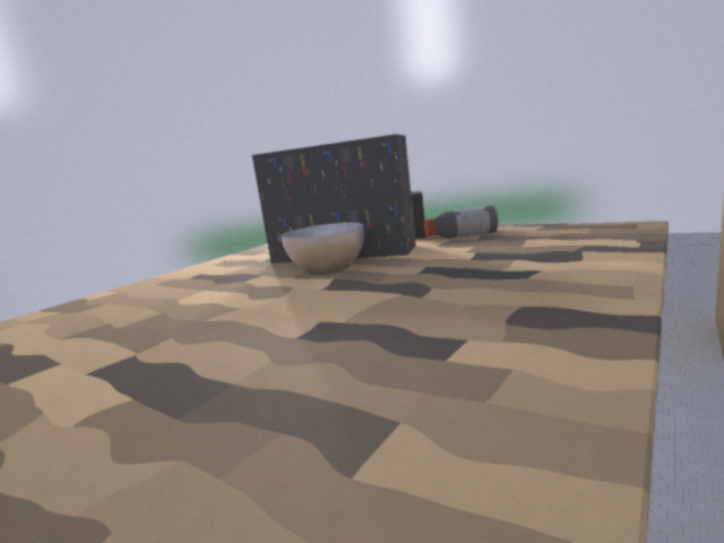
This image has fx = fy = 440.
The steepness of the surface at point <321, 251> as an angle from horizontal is 73 degrees.
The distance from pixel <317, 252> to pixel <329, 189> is 147 mm.
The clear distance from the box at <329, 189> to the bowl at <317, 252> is 6 mm.
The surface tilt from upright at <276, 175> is 0 degrees.
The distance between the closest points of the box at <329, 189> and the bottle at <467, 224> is 28 mm.
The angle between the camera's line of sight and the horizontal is 13 degrees.
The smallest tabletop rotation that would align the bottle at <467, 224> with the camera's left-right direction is 5 degrees.
